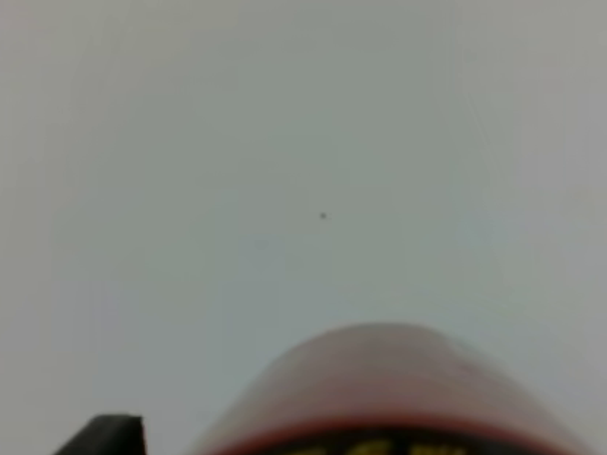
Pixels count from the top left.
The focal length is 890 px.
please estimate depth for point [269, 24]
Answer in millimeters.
232 millimeters
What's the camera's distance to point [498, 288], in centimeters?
18.9 centimeters
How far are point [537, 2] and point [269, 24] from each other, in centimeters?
6.9 centimeters
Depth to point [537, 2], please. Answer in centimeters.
19.8 centimeters
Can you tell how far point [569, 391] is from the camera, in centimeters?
18.1 centimeters
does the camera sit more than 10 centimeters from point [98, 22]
yes
